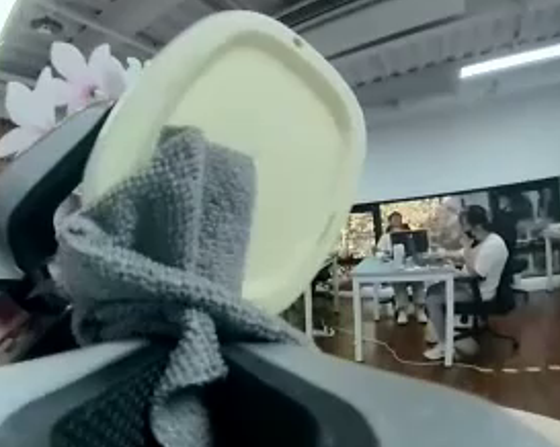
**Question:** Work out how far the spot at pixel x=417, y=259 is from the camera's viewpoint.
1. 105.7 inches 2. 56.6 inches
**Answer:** 1. 105.7 inches

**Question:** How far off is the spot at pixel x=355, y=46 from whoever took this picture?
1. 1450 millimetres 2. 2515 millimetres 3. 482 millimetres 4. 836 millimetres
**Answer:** 2. 2515 millimetres

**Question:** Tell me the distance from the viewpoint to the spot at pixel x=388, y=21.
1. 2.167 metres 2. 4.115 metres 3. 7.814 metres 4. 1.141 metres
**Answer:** 1. 2.167 metres

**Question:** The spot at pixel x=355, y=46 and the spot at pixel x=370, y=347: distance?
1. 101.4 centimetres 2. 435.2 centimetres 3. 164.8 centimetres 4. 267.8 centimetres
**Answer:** 4. 267.8 centimetres

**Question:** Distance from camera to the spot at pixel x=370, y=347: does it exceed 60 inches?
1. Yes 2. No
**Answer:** 1. Yes

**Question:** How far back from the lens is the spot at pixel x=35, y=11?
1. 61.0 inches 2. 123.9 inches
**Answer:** 1. 61.0 inches

